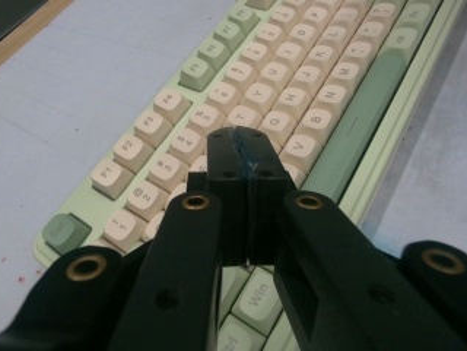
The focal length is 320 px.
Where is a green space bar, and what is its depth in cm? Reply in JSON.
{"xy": [336, 164], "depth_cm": 15.3}
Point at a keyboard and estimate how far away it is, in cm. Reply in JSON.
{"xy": [308, 69], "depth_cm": 18.5}
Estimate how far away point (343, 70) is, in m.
0.180
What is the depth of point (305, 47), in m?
0.199
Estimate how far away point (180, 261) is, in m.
0.059
